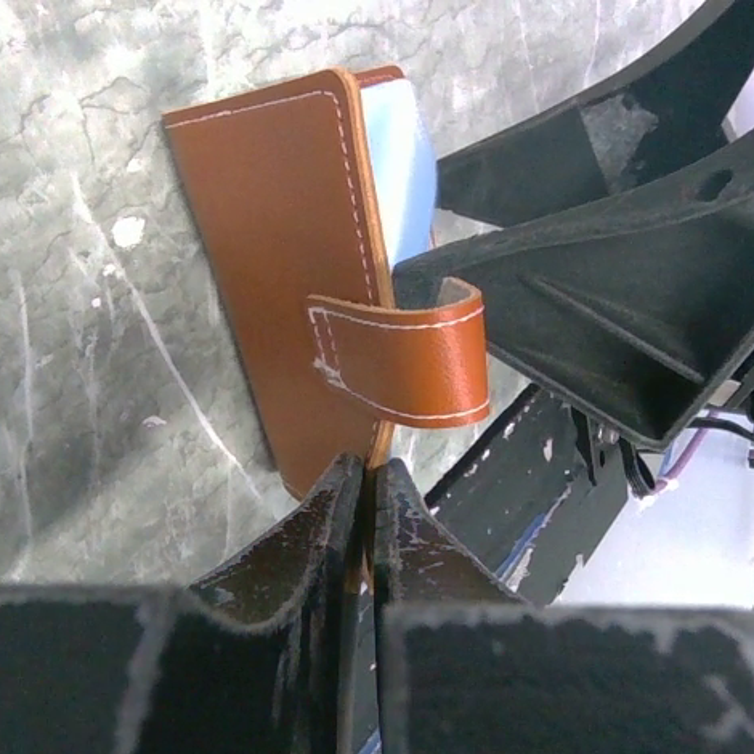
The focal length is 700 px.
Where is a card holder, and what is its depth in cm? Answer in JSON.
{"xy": [361, 368], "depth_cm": 14.8}
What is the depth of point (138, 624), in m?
0.03
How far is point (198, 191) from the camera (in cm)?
16.6
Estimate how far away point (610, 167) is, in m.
0.21
